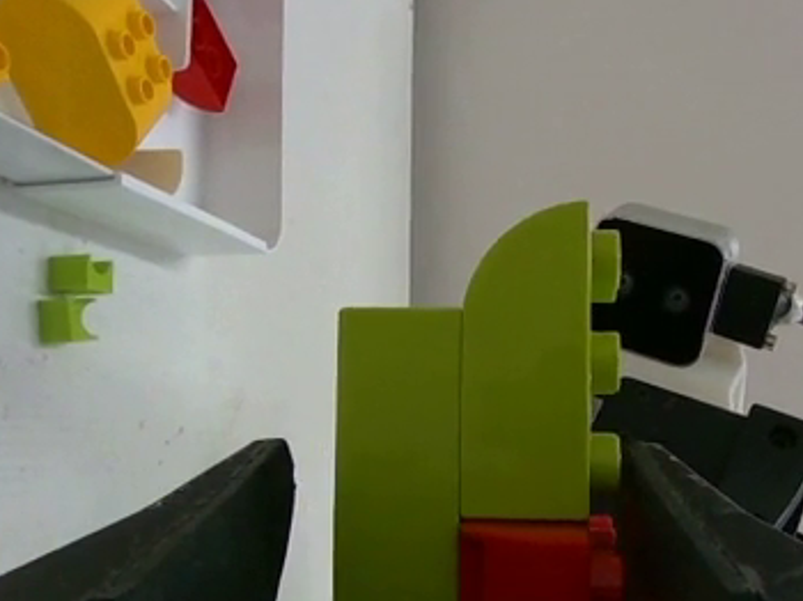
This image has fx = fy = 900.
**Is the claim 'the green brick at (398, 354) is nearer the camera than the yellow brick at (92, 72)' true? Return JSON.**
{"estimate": "yes"}

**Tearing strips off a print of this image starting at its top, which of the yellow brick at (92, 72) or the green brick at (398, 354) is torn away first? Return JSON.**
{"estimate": "the yellow brick"}

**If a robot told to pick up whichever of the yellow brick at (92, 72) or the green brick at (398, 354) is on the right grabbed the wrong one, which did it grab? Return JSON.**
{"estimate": "the yellow brick"}

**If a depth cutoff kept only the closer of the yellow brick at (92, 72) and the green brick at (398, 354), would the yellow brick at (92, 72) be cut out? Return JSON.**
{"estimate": "yes"}

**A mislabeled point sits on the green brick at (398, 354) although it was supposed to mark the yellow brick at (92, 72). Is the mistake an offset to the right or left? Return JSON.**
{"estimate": "right"}

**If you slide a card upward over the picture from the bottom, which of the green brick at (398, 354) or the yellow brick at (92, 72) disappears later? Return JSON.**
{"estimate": "the yellow brick"}

